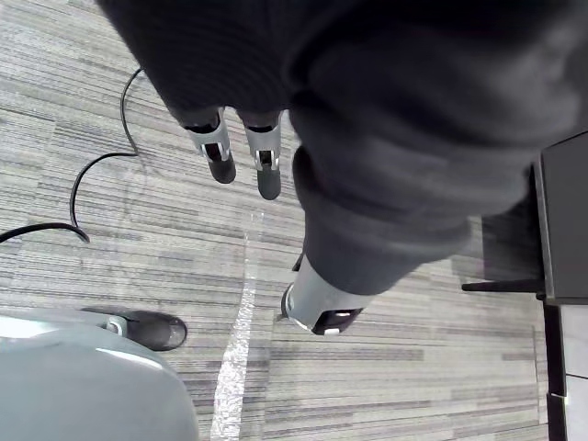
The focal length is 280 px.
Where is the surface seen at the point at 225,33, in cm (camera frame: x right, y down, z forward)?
(-1.4, -3.5, 5.0)

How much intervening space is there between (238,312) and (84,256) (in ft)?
1.032

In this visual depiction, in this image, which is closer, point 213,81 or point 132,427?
point 213,81

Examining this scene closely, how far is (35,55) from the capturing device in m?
0.534

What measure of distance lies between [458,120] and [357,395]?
0.805 metres

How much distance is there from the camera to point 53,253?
0.509 m

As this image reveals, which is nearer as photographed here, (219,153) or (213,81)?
(213,81)

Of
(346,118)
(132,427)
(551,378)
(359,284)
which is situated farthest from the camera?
(551,378)

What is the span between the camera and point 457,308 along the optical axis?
2.895ft

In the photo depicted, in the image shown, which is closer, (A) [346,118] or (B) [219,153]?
(A) [346,118]

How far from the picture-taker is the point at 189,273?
595 millimetres

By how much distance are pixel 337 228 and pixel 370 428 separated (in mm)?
834

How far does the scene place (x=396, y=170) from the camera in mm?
51

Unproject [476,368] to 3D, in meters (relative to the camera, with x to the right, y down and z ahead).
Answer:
(0.544, 0.439, 0.873)

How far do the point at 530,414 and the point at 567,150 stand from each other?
34.62 inches

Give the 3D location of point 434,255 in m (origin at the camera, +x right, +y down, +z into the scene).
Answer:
(0.035, 0.007, 0.074)

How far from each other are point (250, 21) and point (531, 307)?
1345mm

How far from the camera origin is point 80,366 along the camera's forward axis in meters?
0.149

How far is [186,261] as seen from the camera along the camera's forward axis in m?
0.596

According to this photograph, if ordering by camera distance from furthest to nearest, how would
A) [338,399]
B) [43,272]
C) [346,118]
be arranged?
[338,399], [43,272], [346,118]

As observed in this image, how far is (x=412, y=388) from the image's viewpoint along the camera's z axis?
771mm

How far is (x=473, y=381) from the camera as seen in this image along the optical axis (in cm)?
86.0

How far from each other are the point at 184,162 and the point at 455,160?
2.136 ft
